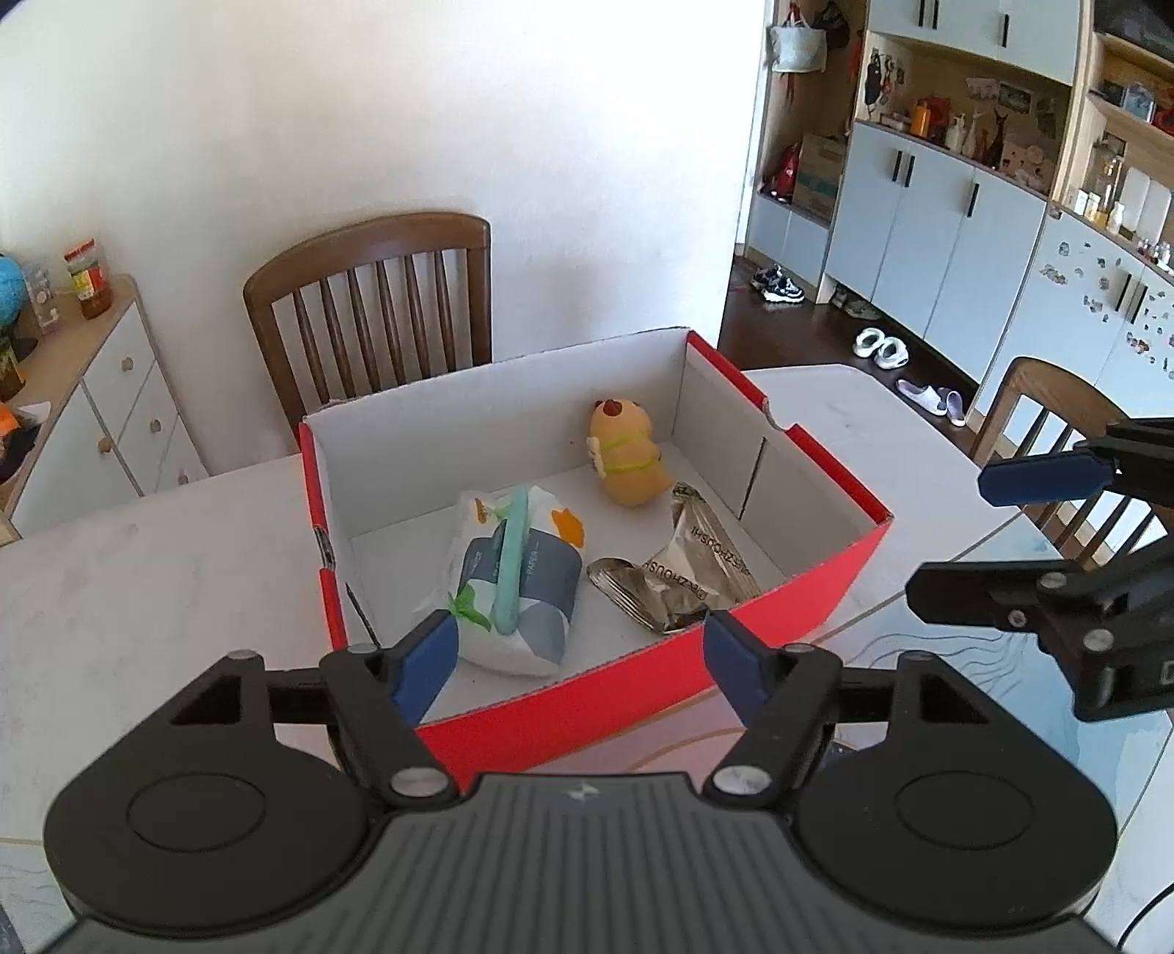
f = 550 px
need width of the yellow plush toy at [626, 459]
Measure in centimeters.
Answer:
4.4 centimeters
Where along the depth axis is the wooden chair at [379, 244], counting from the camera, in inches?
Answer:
33.1 inches
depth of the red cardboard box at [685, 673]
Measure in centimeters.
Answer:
25.3 centimeters
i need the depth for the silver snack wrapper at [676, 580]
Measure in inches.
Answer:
12.2 inches
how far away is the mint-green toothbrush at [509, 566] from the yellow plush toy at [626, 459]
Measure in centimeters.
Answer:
11.5 centimeters
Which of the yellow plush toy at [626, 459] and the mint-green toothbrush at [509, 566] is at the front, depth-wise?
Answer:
the mint-green toothbrush
